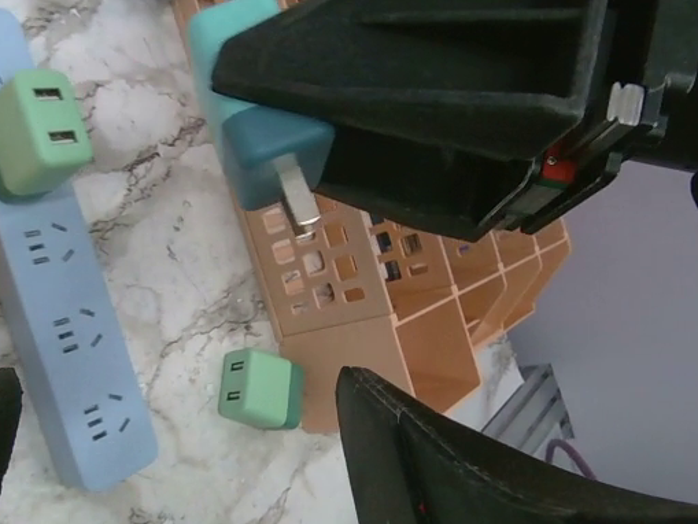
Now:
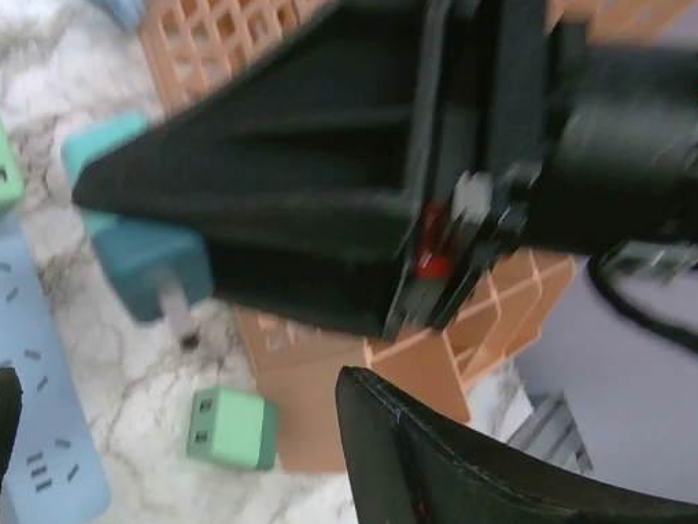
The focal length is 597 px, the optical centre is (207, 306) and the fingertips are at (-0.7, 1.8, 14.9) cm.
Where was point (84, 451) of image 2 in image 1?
[134, 404]
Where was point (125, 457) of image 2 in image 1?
[164, 413]
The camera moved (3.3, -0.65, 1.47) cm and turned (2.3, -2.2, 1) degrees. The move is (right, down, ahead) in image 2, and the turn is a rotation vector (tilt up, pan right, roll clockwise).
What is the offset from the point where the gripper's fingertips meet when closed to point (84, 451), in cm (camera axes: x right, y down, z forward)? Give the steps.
In image 1: (134, 404)
Lens distortion: small
With the camera's turn undone = (134, 404) rotated by (-2.3, 2.2, -1) degrees = (159, 429)
Shift in x = 159 - 84 = 75 px
Pixels from centre = 159 - 207 = -48 px
Depth = (focal length * move right - pixels from centre * move ahead) / shift = (597 * 3.3 - (-48) * 1.47) / 75 = (1970.1 - (-70.56)) / 75 = 2040.66 / 75 = 27.2 cm
Right of the camera = (x - centre x) * depth / focal length = (84 - 207) * 27.2 / 597 = -5.6 cm
Down from the camera = (y - centre y) * depth / focal length = (451 - 306) * 27.2 / 597 = 6.6 cm
Offset = (right, down, depth) - fingertips = (-5.6, 6.6, 27.2) - (-0.7, 1.8, 14.9) = (-4.9, 4.8, 12.3) cm
Would closing now pinch that exact spot? no
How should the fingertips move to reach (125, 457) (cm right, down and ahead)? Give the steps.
In image 1: (164, 413)
Lens distortion: small
With the camera's turn undone = (164, 413) rotated by (-2.3, 2.2, -1) degrees = (189, 438)
Shift in x = 189 - 125 = 64 px
Pixels from centre = 189 - 207 = -18 px
Depth = (focal length * move right - pixels from centre * move ahead) / shift = (597 * 3.3 - (-18) * 1.47) / 64 = (1970.1 - (-26.46)) / 64 = 1996.56 / 64 = 31.2 cm
Right of the camera = (x - centre x) * depth / focal length = (125 - 207) * 31.2 / 597 = -4.3 cm
Down from the camera = (y - centre y) * depth / focal length = (457 - 306) * 31.2 / 597 = 7.9 cm
Offset = (right, down, depth) - fingertips = (-4.3, 7.9, 31.2) - (-0.7, 1.8, 14.9) = (-3.6, 6.1, 16.3) cm
Would closing now pinch that exact spot? no
